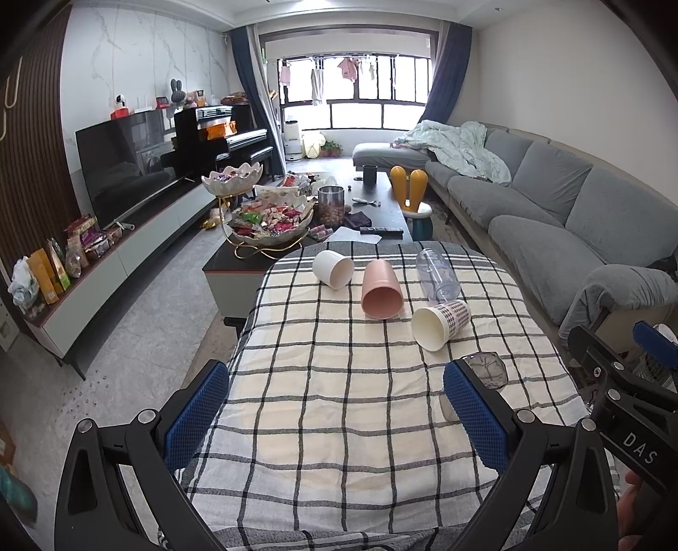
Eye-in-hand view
Would pulling the checked paper cup at (441, 323) to the right bring it closer to the centre of the photo?
Answer: no
In the horizontal range covered by the checked paper cup at (441, 323) and the white cup at (334, 268), is the white cup at (334, 268) at the left or right end?
Answer: left
